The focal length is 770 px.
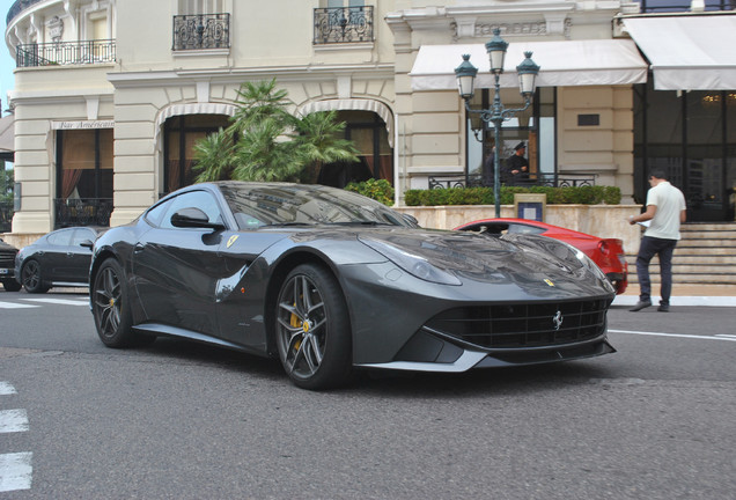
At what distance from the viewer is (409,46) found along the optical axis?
59.2ft

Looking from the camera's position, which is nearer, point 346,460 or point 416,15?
point 346,460

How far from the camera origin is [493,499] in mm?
2381

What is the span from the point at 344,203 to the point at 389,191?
13.5m

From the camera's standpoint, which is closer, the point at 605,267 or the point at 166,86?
the point at 605,267

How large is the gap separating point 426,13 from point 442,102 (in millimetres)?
2024

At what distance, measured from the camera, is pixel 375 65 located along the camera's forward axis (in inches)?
770

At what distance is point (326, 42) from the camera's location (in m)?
20.0

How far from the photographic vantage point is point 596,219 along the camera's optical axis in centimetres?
1509

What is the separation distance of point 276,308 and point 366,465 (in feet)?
5.53

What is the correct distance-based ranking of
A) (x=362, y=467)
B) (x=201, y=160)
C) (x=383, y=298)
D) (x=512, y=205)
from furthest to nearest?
(x=201, y=160), (x=512, y=205), (x=383, y=298), (x=362, y=467)

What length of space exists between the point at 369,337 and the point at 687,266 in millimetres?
12569

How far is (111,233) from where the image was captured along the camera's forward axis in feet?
20.0

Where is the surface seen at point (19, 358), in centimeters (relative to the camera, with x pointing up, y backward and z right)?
(-78, -552, -252)

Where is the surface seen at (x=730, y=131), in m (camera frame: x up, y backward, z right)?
(3.21, -20.69, 9.81)

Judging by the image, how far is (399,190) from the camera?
1811 centimetres

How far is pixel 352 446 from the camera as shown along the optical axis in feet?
9.87

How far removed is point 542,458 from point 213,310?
2496mm

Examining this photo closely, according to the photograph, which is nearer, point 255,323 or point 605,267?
point 255,323

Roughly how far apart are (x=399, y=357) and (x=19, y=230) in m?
21.9

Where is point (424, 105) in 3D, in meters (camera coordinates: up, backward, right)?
(3.35, -17.77, 1.30)

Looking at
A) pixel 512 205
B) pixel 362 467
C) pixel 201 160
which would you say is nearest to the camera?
pixel 362 467

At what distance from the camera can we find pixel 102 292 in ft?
20.0
